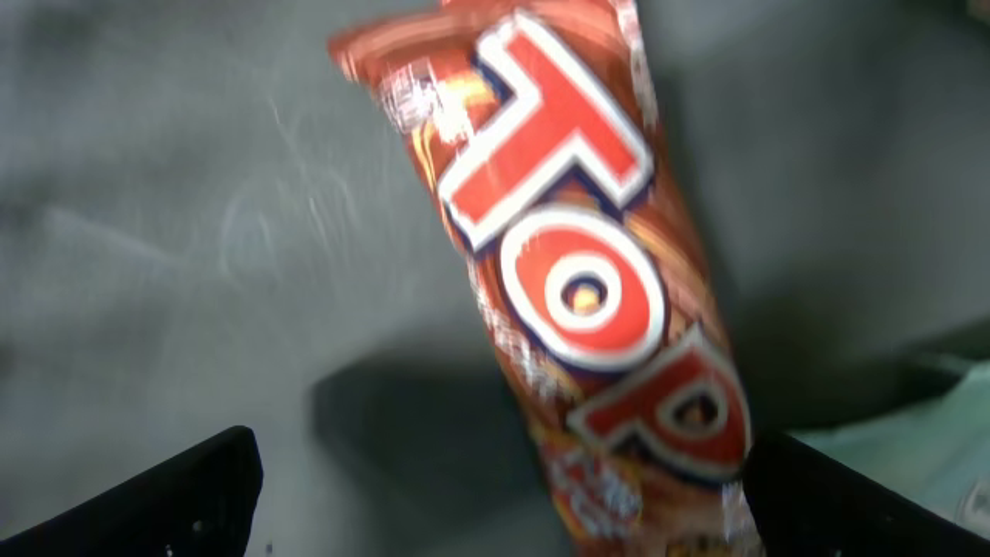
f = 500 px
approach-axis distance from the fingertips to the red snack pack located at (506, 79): 1.2 cm
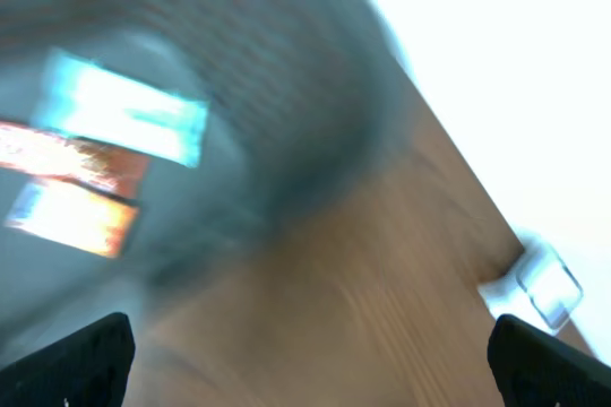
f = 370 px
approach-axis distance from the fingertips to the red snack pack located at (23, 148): 26.3 cm
